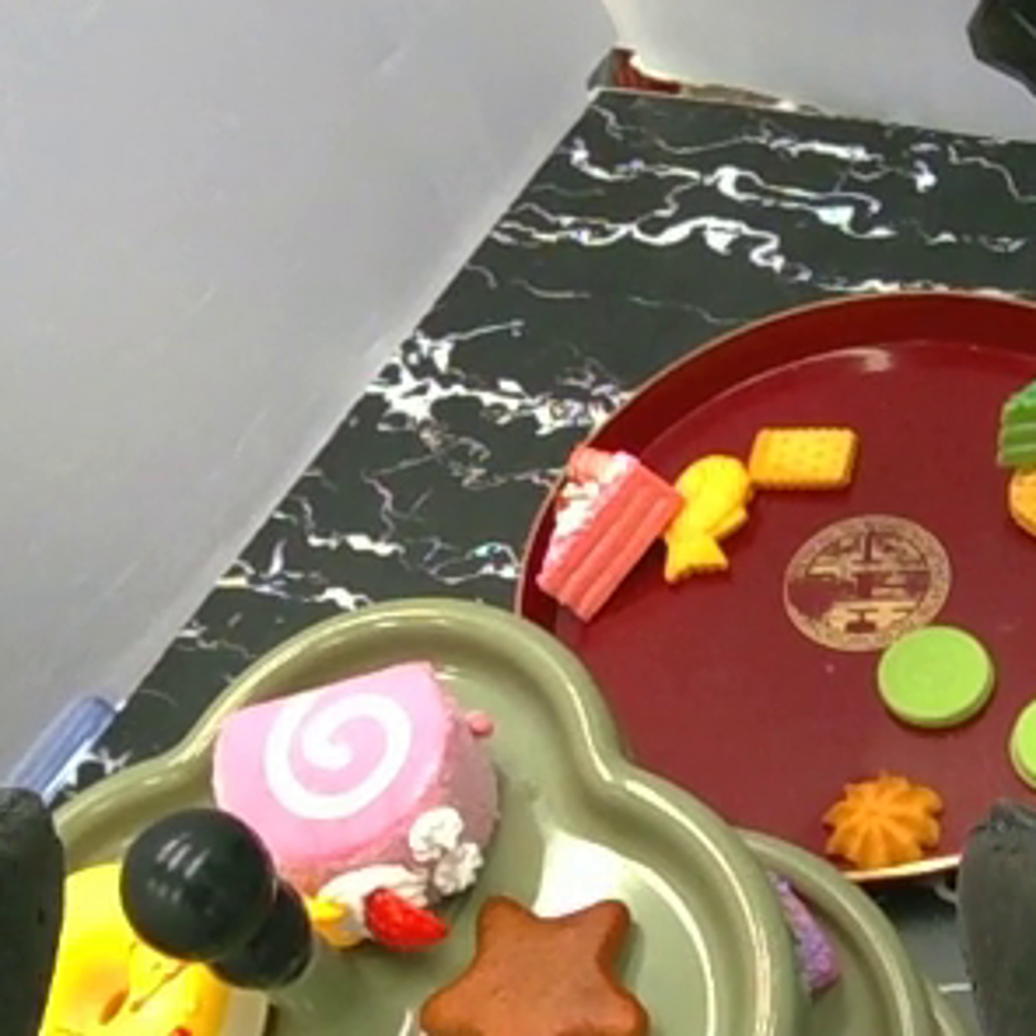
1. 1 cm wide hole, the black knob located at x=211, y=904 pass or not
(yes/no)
No.
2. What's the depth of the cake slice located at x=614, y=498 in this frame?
It's 67.0 cm away.
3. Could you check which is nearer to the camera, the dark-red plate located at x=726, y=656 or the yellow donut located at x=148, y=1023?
The yellow donut is nearer the lens.
